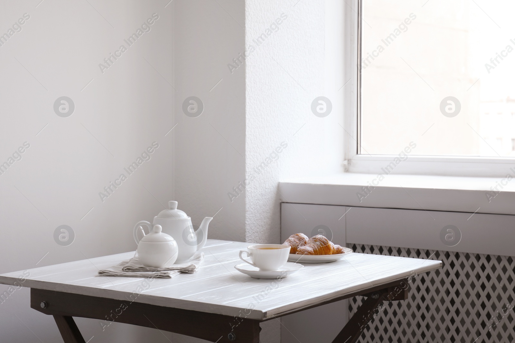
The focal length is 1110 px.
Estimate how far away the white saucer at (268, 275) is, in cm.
244.1
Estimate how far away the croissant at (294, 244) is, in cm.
268.5
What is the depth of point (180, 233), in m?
2.596
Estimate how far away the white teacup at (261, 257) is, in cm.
245.3
